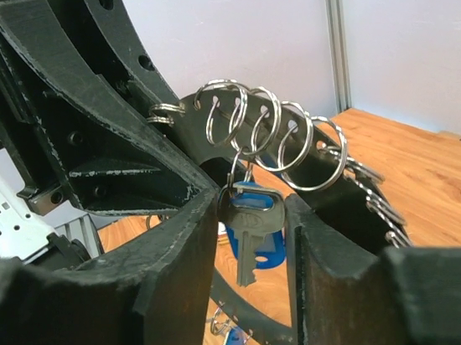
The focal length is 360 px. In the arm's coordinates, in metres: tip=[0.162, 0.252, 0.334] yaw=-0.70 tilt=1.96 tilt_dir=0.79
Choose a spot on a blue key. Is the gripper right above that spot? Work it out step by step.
Blue key: pixel (271, 250)
Where the gripper would land: (250, 197)
Error right in the image ≈ 0.006 m
Error up in the image ≈ -0.010 m
Image right, in the arm's axes = (cos(yaw), sin(yaw)) = (cos(-0.70), sin(-0.70)) = (0.765, -0.644)
Image up, in the arm's axes = (-sin(yaw), cos(yaw)) = (0.644, 0.765)
Move = error right × image right + error up × image up = 0.006 × (0.765, -0.644) + (-0.010) × (0.644, 0.765) = (-0.002, -0.012) m
Goal = tip + move = (0.162, 0.252) + (-0.002, -0.012) = (0.160, 0.240) m
Distance to move = √((-0.002)² + (-0.012)²) = 0.012 m
Lined up (within 0.02 m)? 0.012 < 0.02, so yes
